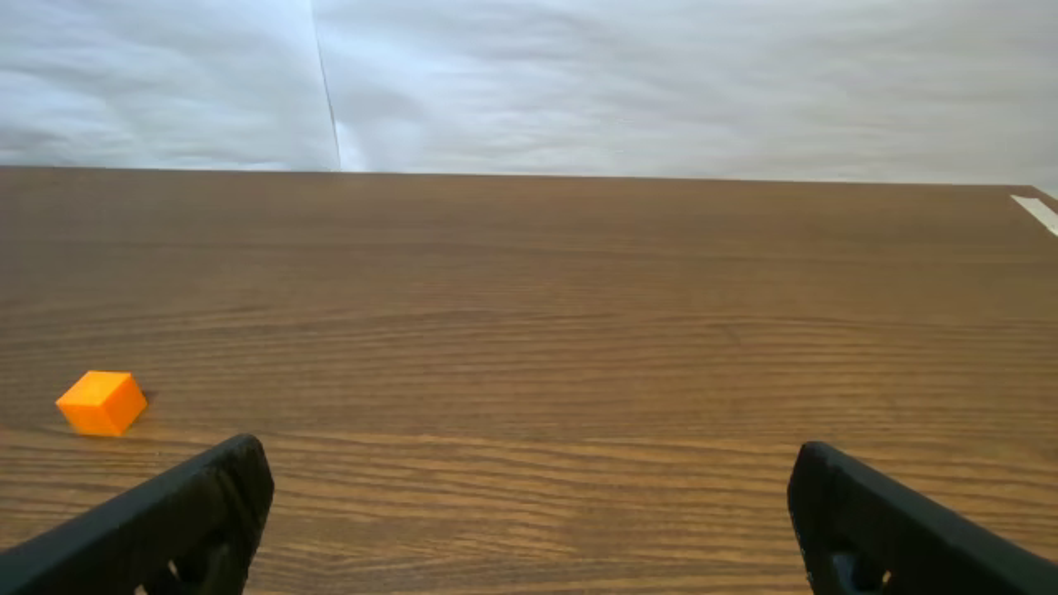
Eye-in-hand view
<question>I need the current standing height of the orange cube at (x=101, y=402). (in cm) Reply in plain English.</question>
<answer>Its top is 2.7cm up.</answer>
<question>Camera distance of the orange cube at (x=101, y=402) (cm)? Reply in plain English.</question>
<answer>The depth is 29.8cm.</answer>
